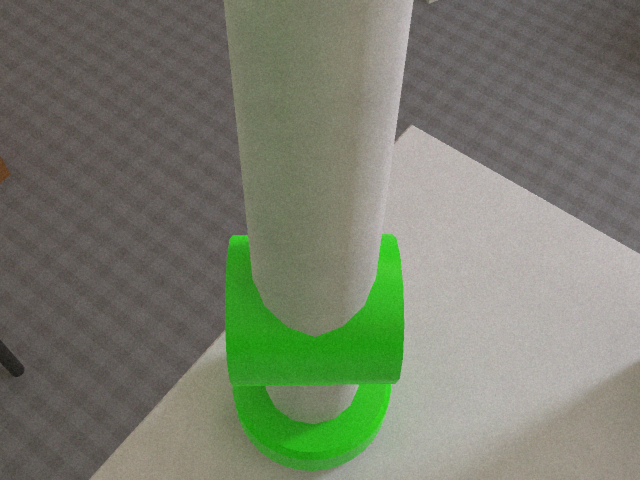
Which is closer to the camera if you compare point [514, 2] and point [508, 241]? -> point [508, 241]
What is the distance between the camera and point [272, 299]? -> approx. 35.1 cm
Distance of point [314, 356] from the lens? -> approx. 36.7 cm
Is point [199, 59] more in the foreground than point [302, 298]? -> no
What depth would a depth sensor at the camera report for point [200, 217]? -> approx. 171.4 cm
